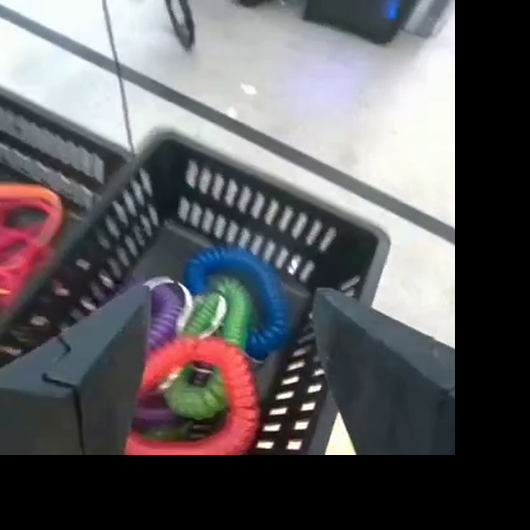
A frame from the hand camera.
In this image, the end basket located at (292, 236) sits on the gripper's right.
